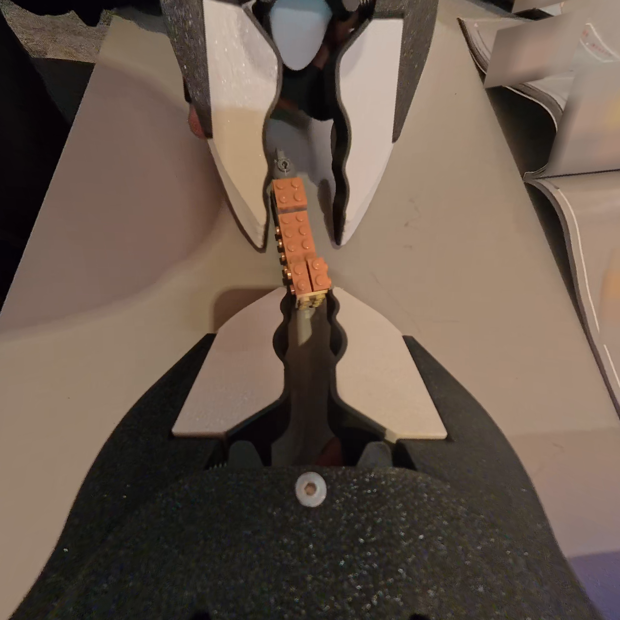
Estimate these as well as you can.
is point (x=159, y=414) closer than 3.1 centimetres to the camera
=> no
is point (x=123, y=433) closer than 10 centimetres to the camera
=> yes
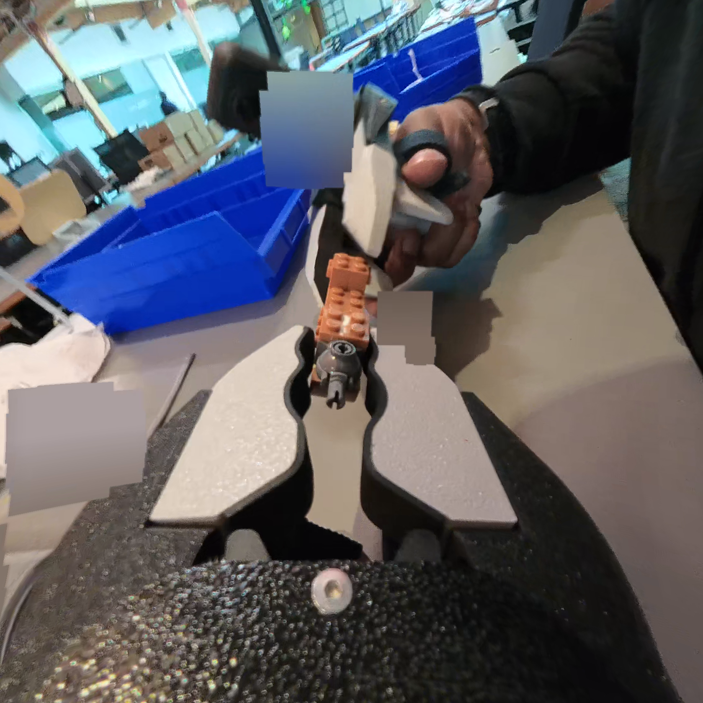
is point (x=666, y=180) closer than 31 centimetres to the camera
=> yes
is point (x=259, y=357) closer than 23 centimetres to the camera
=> yes
